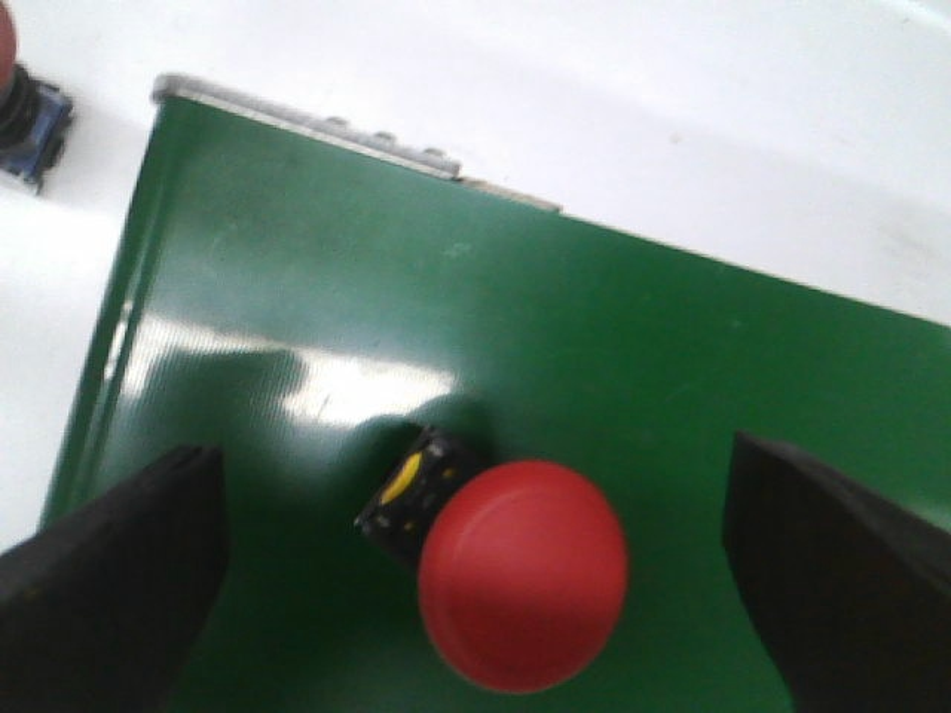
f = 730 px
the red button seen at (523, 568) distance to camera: 0.13 m
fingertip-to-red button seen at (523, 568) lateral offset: 0.01 m right
